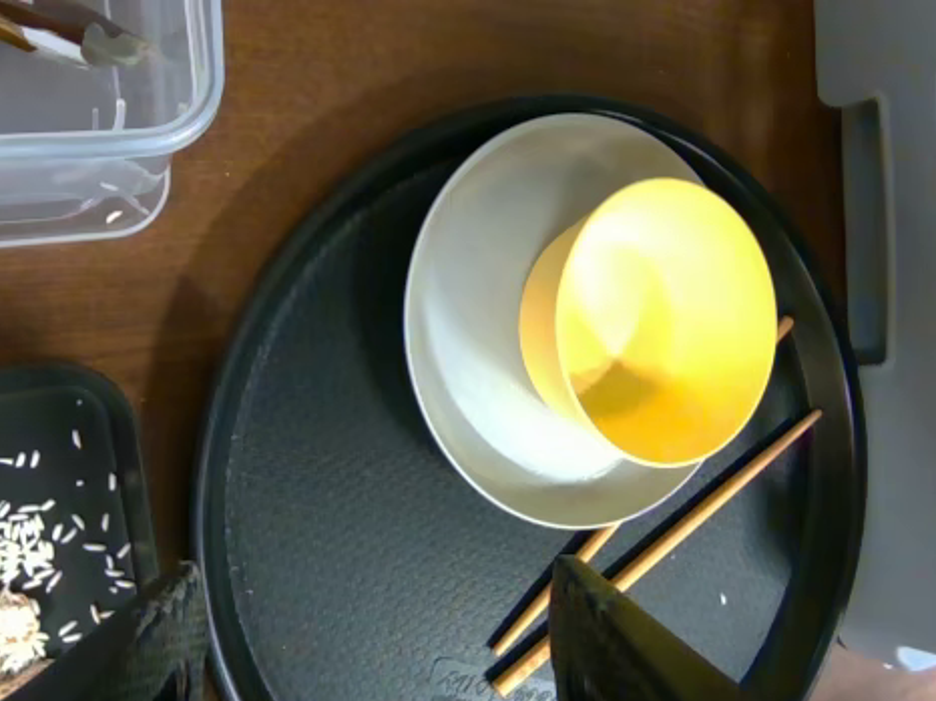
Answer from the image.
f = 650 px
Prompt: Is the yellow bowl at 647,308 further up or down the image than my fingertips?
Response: up

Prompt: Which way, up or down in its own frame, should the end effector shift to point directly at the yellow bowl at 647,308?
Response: down

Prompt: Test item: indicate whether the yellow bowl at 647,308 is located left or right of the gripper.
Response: right

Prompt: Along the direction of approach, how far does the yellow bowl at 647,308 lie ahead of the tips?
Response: approx. 23.2 cm

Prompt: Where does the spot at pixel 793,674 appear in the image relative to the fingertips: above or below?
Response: below

